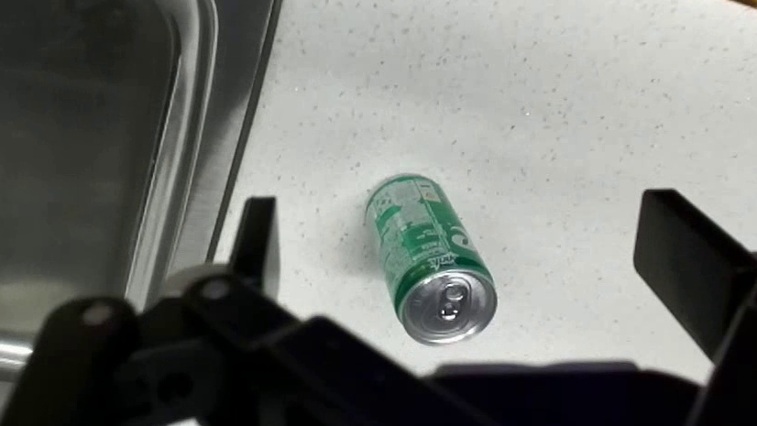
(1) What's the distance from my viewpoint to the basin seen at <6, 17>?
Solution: ~48.5 centimetres.
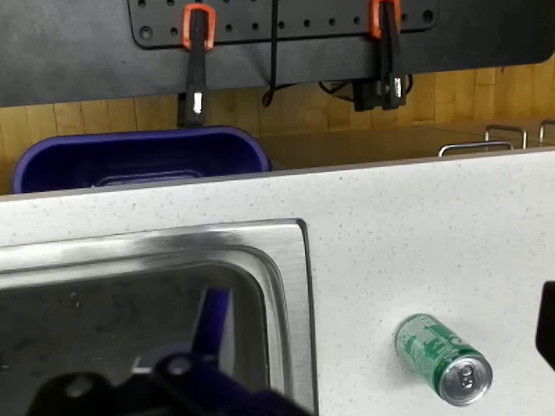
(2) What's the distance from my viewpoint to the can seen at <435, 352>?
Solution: ~54.9 centimetres.
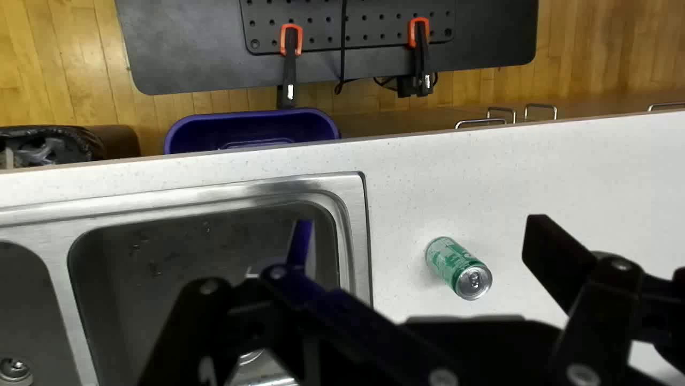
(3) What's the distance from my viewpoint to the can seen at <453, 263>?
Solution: ~55.1 centimetres.
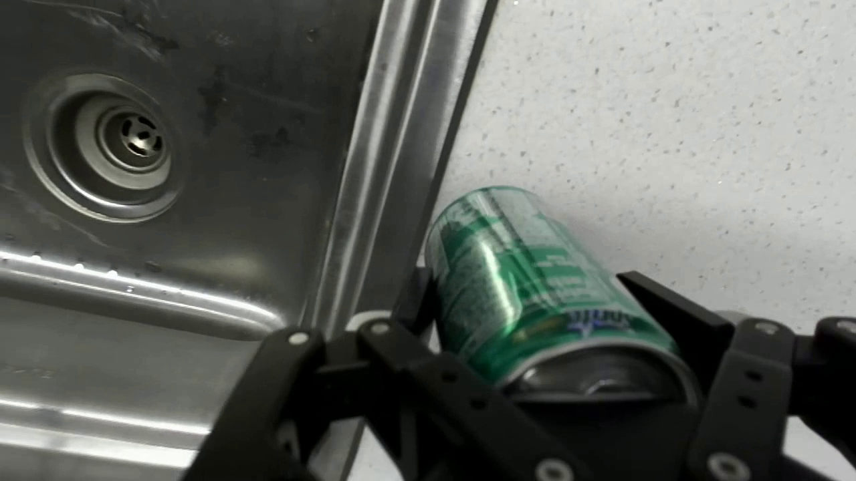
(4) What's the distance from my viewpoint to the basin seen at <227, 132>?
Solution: ~37.1 centimetres.
